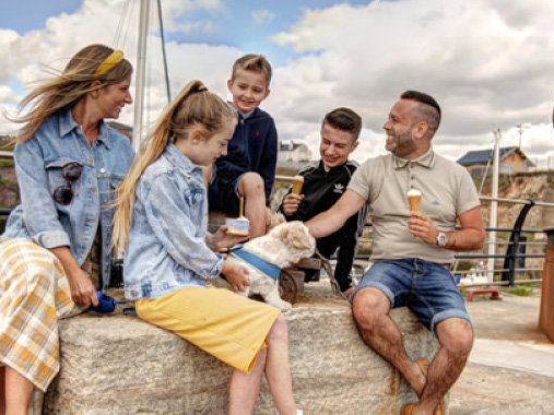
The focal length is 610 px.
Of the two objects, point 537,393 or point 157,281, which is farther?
point 537,393

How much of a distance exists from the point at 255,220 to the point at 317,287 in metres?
0.84

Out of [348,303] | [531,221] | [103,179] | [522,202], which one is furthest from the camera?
[531,221]

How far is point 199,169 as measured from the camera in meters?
2.48

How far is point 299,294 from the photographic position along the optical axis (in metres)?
3.33

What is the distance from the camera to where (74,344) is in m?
2.16

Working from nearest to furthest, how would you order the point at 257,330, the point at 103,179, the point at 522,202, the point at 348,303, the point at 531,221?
the point at 257,330 → the point at 103,179 → the point at 348,303 → the point at 522,202 → the point at 531,221

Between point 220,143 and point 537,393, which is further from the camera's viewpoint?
point 537,393

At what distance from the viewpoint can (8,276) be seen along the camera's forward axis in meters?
2.17

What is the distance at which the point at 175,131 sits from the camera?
2471 mm

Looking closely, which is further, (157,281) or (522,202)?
(522,202)

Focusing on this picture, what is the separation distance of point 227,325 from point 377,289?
3.04 feet

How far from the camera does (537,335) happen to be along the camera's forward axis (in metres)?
5.20

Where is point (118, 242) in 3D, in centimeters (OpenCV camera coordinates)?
(-63, 14, 247)

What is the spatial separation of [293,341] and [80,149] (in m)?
1.19

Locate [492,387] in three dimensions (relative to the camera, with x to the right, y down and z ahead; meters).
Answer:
(1.27, 1.06, 3.57)

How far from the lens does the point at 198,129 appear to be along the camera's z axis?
7.94 feet

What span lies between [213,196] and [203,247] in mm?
1023

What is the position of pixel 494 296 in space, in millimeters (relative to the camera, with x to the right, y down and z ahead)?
(2760, 1131, 7669)

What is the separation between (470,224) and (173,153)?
5.02 ft

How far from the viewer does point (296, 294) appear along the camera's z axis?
3001mm

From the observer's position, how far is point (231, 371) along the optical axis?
243cm

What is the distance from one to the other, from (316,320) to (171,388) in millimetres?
684
